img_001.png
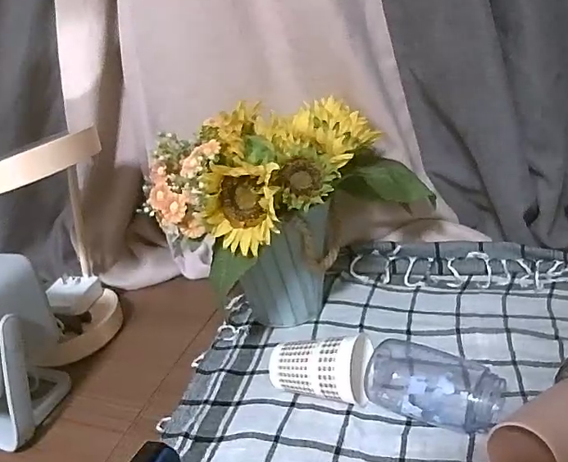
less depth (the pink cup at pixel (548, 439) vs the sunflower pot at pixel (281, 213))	The pink cup
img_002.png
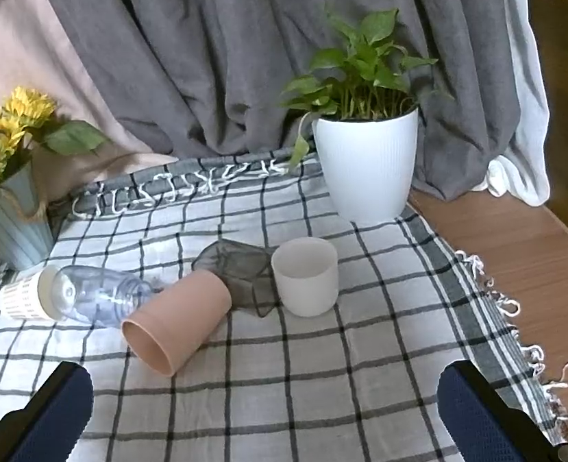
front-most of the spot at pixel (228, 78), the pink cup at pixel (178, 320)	The pink cup at pixel (178, 320)
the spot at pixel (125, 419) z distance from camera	35.8 centimeters
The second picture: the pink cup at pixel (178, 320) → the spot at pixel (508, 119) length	49.5 centimeters
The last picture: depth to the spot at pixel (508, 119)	51.2 centimeters
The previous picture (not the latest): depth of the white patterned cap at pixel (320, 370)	46.2 centimeters
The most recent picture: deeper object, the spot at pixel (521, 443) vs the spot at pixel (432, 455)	The spot at pixel (432, 455)
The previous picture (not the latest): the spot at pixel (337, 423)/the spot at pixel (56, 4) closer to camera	The spot at pixel (337, 423)
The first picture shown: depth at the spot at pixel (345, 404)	47.8 centimeters
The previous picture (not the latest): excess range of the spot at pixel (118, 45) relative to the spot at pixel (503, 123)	14.7 centimeters
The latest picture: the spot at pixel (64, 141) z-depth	57.0 centimeters
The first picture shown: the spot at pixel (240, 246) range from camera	51.3 centimeters
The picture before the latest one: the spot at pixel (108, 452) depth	46.4 centimeters
